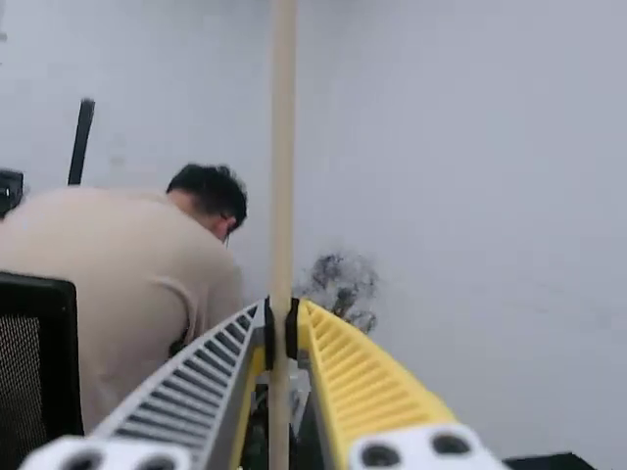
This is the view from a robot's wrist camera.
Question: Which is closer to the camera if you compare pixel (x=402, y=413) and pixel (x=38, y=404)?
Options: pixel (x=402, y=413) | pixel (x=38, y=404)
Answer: pixel (x=402, y=413)

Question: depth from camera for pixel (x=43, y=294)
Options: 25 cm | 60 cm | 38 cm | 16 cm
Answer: 38 cm

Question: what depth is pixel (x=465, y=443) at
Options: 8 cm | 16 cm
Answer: 8 cm

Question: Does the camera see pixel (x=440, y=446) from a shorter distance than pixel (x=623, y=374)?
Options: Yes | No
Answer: Yes

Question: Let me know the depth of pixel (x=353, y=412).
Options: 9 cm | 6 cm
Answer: 9 cm

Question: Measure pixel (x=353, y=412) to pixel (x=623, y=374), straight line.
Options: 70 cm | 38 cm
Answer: 70 cm

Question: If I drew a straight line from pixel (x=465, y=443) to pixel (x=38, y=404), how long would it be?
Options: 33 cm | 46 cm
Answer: 46 cm

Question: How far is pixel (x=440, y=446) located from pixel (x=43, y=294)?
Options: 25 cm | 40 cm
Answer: 40 cm

